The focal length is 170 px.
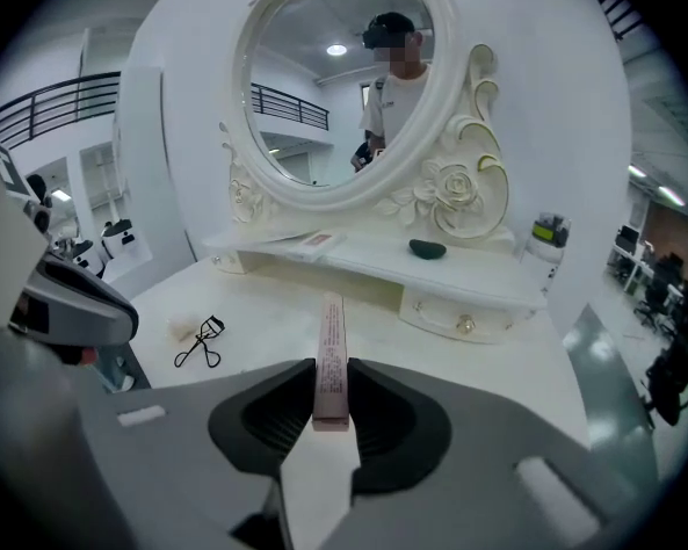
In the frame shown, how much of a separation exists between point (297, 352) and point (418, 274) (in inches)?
7.41

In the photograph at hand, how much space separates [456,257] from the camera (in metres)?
0.239

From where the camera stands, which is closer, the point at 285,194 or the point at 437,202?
the point at 437,202

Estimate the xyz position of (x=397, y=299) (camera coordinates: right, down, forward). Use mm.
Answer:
(95, 44, 302)

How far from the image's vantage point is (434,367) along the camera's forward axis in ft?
0.620

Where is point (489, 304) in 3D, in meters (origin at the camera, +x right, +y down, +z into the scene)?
(0.164, 0.034, 0.166)

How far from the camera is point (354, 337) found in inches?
9.47

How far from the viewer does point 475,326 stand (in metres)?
0.193

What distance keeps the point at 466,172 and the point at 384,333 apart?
265mm

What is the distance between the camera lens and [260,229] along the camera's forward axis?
0.455 m

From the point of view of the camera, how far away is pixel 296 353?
22.0 cm

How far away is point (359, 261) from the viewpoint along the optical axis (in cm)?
24.3

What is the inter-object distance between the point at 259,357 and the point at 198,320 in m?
0.173

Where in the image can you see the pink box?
(331, 353)

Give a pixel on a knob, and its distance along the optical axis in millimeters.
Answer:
(464, 323), 198 millimeters

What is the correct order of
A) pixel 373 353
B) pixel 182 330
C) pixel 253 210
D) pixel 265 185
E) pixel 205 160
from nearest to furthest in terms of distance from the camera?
pixel 373 353 < pixel 182 330 < pixel 265 185 < pixel 253 210 < pixel 205 160

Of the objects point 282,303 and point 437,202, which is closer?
point 437,202

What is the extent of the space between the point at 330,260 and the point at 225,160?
53.6 centimetres

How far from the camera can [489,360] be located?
0.596 ft
